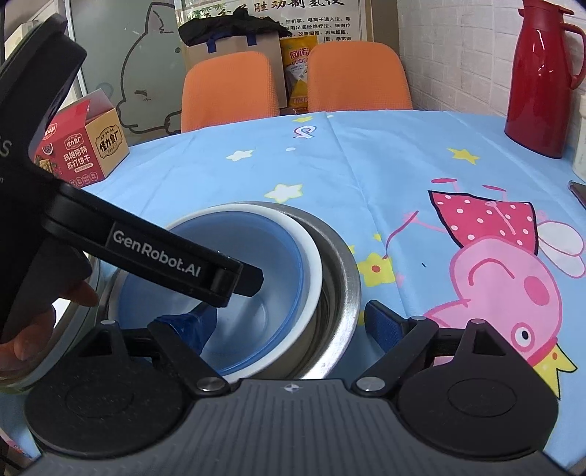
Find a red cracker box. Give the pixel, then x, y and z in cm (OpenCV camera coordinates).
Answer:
(81,147), at (-37.2, -16.0, 35.3)

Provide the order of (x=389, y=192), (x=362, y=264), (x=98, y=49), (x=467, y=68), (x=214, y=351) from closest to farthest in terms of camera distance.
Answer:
(x=214, y=351) < (x=362, y=264) < (x=389, y=192) < (x=467, y=68) < (x=98, y=49)

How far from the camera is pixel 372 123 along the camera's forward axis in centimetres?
42.2

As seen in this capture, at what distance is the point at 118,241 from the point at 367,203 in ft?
0.690

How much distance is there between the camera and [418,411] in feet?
0.144

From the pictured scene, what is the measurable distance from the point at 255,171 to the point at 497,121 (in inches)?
21.42

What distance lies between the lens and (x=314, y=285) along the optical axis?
10.5 centimetres

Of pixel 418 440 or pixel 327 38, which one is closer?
pixel 418 440

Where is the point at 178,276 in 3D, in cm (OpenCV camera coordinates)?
(-4.6, 1.5, 10.3)

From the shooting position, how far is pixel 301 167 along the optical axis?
31.8 cm

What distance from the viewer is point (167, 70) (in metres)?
1.190

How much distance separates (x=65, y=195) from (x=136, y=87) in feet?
5.480

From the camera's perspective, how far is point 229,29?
0.898 meters

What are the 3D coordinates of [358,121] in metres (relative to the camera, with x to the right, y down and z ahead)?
(0.112, -0.203, 0.435)

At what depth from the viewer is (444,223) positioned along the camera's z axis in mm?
211

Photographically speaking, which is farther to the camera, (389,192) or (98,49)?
(98,49)

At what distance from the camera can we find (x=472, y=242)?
0.189 meters

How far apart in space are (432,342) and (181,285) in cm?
9.7
